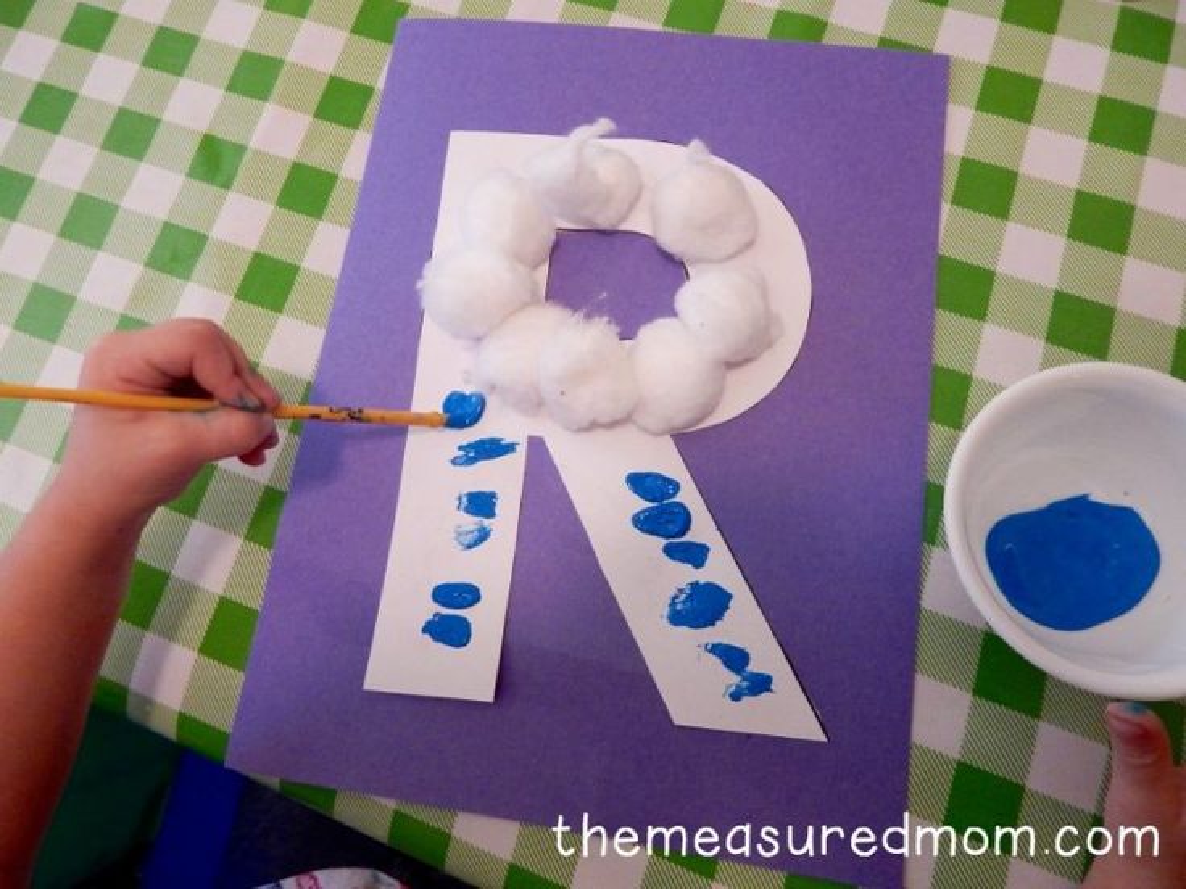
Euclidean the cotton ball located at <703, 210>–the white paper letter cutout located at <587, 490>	114 mm
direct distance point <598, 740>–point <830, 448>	138 mm
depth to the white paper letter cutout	441 mm
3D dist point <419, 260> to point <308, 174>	63 mm
